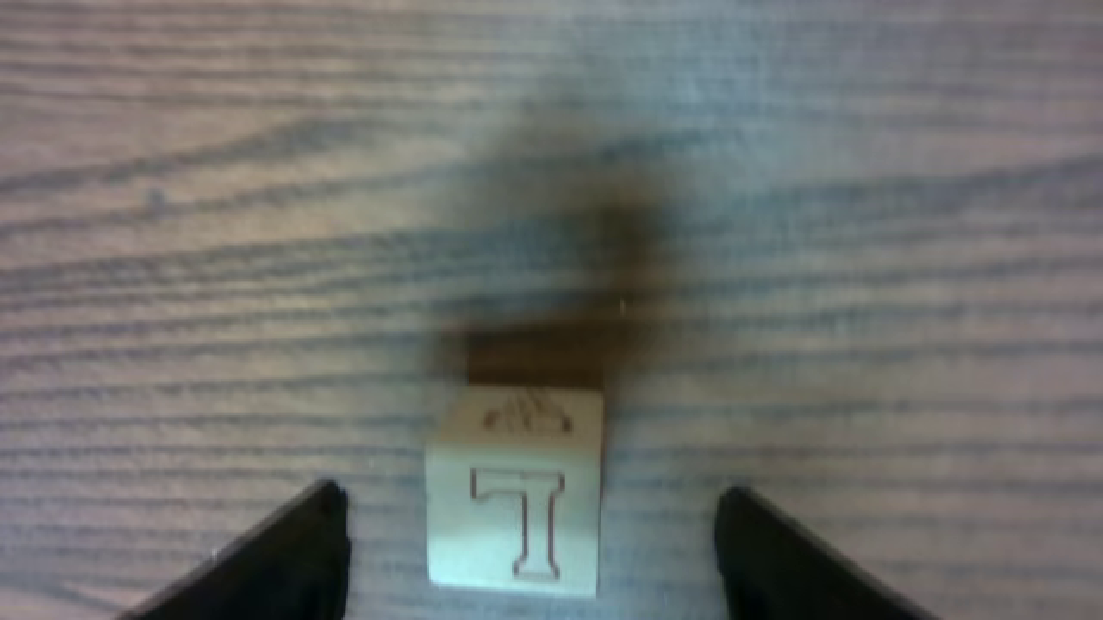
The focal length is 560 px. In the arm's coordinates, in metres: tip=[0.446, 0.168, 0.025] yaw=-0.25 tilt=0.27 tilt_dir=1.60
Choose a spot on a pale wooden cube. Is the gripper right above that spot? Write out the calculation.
Pale wooden cube: pixel (514, 445)
Where the gripper would land: (545, 511)
Gap right in the image ≈ -0.006 m
Gap up in the image ≈ 0.012 m
Image right, in the arm's axes = (cos(yaw), sin(yaw)) = (cos(-0.25), sin(-0.25)) = (0.969, -0.247)
Image up, in the arm's axes = (-sin(yaw), cos(yaw)) = (0.247, 0.969)
Move = gap right · image right + gap up · image up = -0.006 · (0.969, -0.247) + 0.012 · (0.247, 0.969) = (-0.003, 0.013) m
Target = tip + move = (0.446, 0.168) + (-0.003, 0.013) = (0.443, 0.181) m
Distance to move = √((-0.003)² + 0.013²) = 0.013 m
Lined up (within 0.02 m)? 0.013 < 0.02, so yes
